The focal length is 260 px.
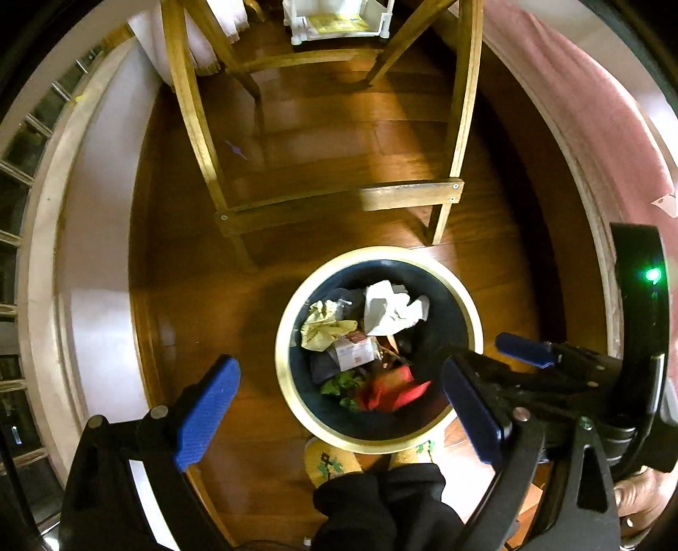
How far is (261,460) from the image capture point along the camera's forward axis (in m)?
0.474

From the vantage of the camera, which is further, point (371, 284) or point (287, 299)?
point (287, 299)

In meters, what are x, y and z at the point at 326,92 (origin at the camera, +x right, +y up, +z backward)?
(-0.033, 0.529, -0.570)

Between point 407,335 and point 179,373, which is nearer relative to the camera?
point 407,335

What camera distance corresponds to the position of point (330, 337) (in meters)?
0.344

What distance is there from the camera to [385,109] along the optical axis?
1.881ft

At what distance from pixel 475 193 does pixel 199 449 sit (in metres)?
0.679

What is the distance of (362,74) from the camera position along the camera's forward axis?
1.921 ft

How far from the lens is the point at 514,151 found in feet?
1.726

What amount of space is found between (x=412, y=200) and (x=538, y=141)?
1.352 ft

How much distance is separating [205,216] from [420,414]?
21.87 inches

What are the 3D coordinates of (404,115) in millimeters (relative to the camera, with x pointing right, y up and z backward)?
(174, 455, -574)

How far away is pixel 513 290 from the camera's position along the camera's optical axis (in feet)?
1.741

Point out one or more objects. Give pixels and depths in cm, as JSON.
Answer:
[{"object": "wooden floor", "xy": [321, 140], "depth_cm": 55.1}, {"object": "yellowish wad", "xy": [323, 324], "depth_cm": 33.9}]

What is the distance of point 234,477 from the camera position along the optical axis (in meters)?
0.464

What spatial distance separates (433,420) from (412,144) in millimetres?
596

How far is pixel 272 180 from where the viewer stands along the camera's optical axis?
1.751 feet

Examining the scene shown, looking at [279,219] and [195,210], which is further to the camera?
[195,210]
